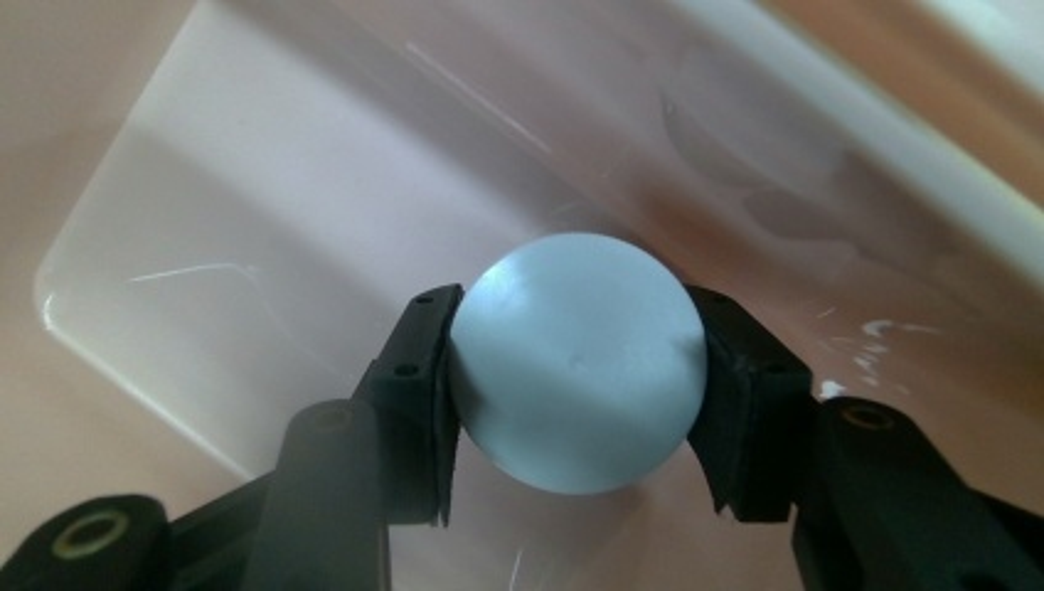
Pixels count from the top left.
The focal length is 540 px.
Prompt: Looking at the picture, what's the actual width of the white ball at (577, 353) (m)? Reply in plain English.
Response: Width-wise, the white ball at (577, 353) comes in at 0.041 m.

